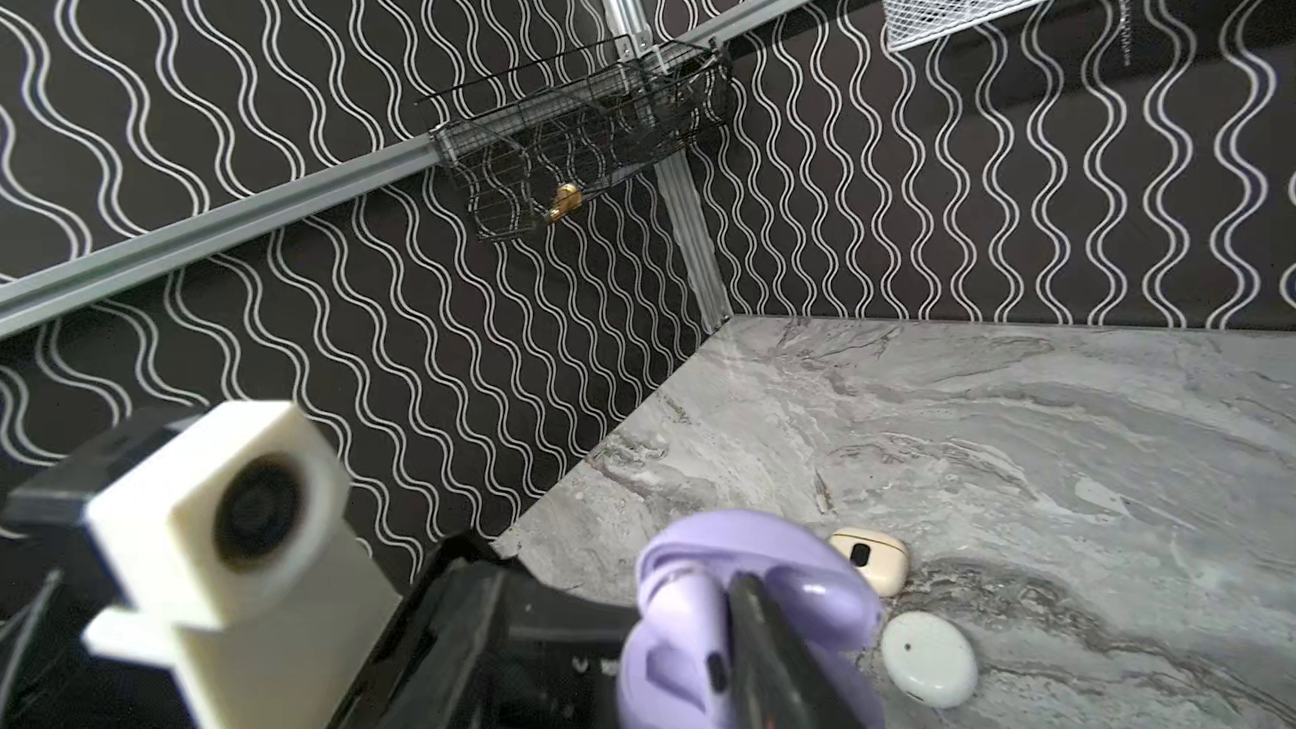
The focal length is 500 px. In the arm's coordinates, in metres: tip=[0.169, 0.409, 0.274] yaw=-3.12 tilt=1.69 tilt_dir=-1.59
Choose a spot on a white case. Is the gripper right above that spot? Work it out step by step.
White case: pixel (929, 657)
Where the gripper would land: (631, 646)
Offset right in the picture: about 0.104 m
Offset up in the picture: about 0.142 m (as if seen from straight overhead; perspective puts the point's pixel below the landing spot)
Picture right, in the arm's axes = (cos(yaw), sin(yaw)) = (cos(-3.12), sin(-3.12)) = (-1.000, -0.022)
Picture up, in the arm's axes = (-sin(yaw), cos(yaw)) = (0.022, -1.000)
Move = offset right * picture right + offset up * picture up = 0.104 * (-1.000, -0.022) + 0.142 * (0.022, -1.000) = (-0.101, -0.144) m
Goal = tip + move = (0.169, 0.409) + (-0.101, -0.144) = (0.068, 0.265) m
Length of the move = sqrt((-0.101)^2 + (-0.144)^2) = 0.176 m
Lined up (within 0.02 m)? 0.176 >= 0.02, so no
